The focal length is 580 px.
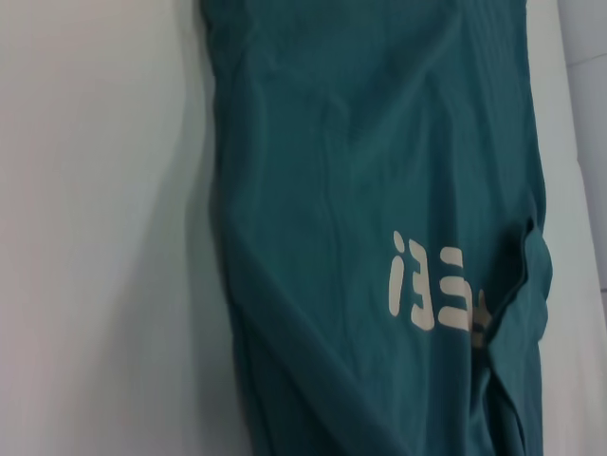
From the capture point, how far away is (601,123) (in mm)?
922

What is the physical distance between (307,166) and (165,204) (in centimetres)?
8.3

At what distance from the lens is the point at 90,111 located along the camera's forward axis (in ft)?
0.616

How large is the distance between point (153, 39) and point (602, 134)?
0.885 meters

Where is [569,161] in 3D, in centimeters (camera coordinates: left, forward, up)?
(-38.7, 83.0, 9.9)

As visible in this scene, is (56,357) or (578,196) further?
(578,196)

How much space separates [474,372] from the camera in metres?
0.386

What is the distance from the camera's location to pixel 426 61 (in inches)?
16.39

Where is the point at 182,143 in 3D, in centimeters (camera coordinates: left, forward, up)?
(4.3, 21.9, 3.3)

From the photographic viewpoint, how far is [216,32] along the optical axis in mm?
237

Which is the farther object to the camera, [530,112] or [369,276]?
[530,112]

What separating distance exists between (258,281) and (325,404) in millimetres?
62

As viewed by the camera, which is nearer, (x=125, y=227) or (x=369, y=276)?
(x=125, y=227)

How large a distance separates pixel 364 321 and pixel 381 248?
51mm

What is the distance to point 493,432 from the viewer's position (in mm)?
402

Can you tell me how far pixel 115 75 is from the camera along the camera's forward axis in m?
0.198

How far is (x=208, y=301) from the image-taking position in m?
0.216

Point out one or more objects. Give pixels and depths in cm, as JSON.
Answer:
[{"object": "shirt", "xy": [379, 143], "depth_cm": 34.3}]
